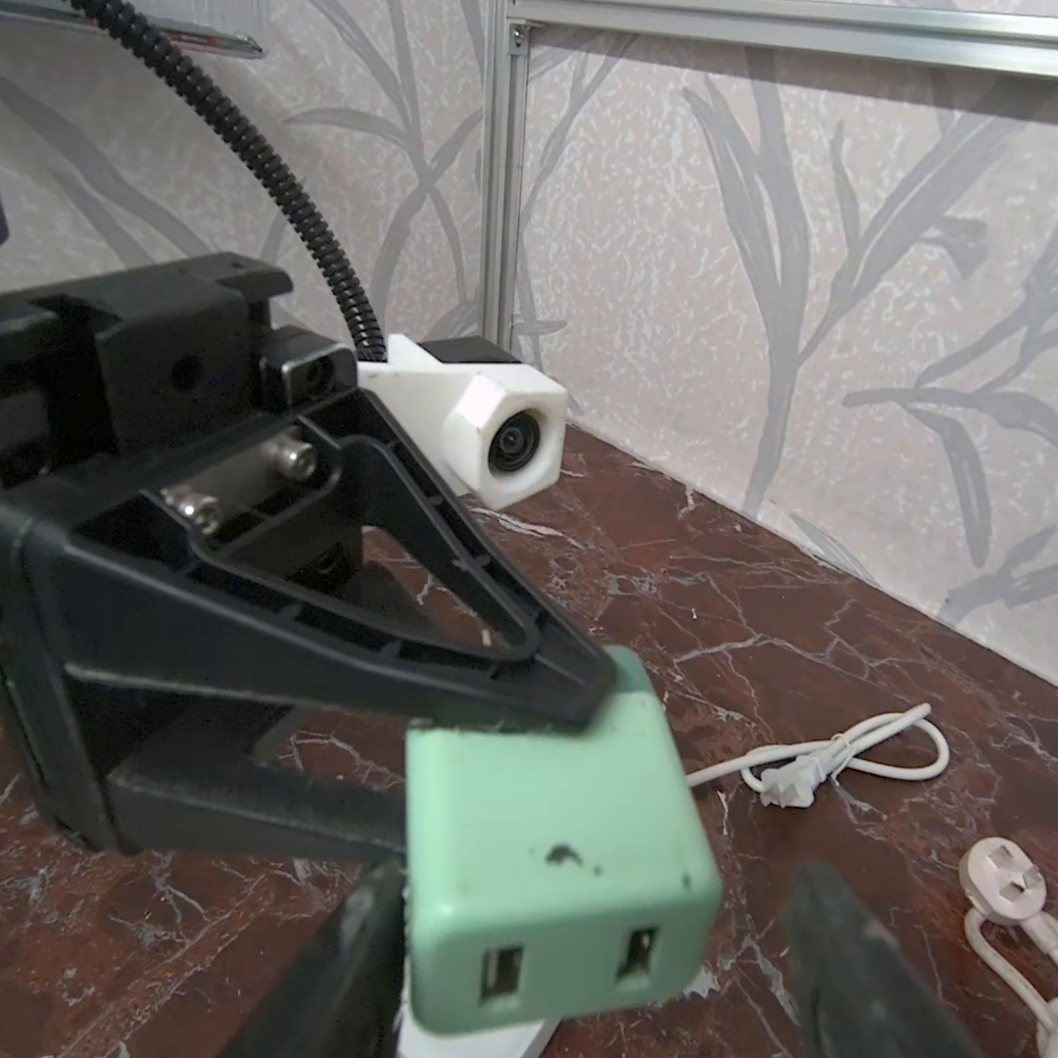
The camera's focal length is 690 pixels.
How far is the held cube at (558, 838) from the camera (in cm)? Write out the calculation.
True size ≈ 3.9 cm
Opposite edges: (406, 865), (698, 814)
Apparent size = √((698 − 406)² + (865 − 814)²) = 296 px
Depth = focal length × true size ÷ apparent size = 690 × 3.9 ÷ 296 = 9.1 cm
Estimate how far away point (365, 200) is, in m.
0.722
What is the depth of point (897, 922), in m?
0.359
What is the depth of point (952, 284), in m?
0.538
